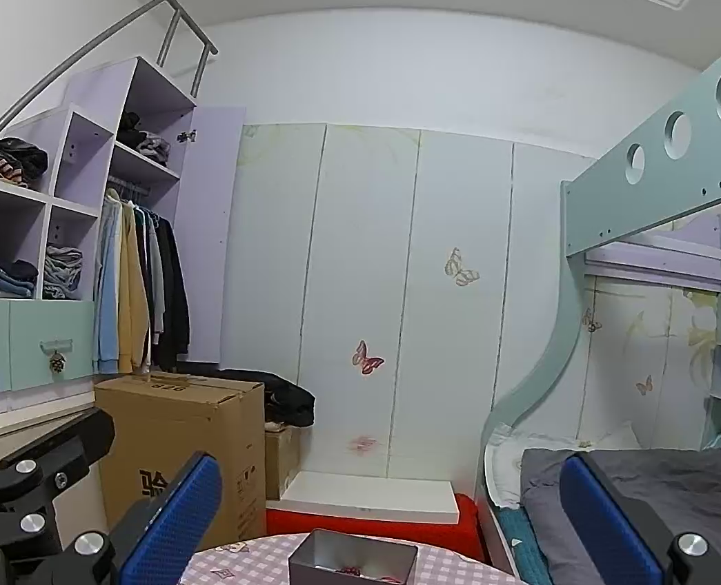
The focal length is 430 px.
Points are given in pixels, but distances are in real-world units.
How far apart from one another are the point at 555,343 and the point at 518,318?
0.589ft

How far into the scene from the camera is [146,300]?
4.406ft

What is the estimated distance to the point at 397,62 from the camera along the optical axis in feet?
5.750

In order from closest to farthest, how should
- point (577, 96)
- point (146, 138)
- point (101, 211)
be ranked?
point (101, 211), point (146, 138), point (577, 96)

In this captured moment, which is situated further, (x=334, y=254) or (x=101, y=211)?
(x=334, y=254)

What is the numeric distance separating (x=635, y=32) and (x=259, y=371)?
241.7cm

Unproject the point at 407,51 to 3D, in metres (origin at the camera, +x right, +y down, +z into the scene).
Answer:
(0.197, -1.129, 1.753)

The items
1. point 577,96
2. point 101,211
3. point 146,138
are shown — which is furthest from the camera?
point 577,96

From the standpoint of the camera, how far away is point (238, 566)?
0.483m

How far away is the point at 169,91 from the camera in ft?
5.016

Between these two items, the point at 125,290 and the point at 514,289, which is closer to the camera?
the point at 125,290

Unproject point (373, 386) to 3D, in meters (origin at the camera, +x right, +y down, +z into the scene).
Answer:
(0.050, 0.370, 1.651)

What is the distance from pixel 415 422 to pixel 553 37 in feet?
6.370

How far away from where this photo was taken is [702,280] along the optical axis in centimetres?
147.4

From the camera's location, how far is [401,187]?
1687 millimetres

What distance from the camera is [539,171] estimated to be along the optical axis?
1.630 meters

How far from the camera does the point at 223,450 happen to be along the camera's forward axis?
0.980 m

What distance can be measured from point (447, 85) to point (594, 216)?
889 millimetres

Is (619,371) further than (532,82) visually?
No

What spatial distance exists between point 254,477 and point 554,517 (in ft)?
2.935

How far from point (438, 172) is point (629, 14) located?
4.377ft

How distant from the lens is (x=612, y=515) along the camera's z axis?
2.81 inches

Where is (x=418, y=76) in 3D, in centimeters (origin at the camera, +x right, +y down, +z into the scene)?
(24.3, -98.0, 173.7)
